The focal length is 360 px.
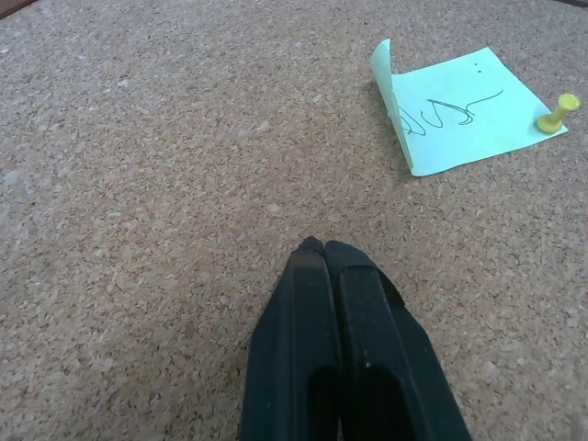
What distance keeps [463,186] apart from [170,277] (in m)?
0.10

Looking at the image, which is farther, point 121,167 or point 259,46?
point 259,46

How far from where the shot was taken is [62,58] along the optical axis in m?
0.15

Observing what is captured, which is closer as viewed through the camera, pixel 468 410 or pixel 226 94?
pixel 468 410

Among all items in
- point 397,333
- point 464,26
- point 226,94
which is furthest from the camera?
point 464,26

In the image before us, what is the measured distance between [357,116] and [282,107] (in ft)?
0.10

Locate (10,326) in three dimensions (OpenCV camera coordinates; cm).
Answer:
(-7.6, 2.8, 9.4)

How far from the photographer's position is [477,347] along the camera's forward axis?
9.4 centimetres

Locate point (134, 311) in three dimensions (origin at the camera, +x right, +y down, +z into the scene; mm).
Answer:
(-43, 24, 97)

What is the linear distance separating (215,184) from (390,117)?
2.79 inches

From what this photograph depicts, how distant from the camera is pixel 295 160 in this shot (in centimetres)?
12.5

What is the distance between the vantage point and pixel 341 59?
0.15m

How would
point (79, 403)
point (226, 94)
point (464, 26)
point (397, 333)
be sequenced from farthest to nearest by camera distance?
point (464, 26) → point (226, 94) → point (79, 403) → point (397, 333)

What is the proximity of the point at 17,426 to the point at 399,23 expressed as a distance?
203 millimetres

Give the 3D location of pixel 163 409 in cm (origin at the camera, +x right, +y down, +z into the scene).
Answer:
(-3.2, 4.5, 8.5)

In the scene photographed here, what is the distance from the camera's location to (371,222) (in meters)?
0.11

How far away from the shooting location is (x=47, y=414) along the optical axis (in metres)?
0.08

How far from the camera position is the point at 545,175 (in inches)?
4.90

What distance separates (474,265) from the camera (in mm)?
106

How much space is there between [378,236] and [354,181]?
2.2 centimetres

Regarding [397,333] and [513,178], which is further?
[513,178]

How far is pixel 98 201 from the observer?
11.5 cm

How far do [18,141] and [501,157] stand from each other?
174 mm
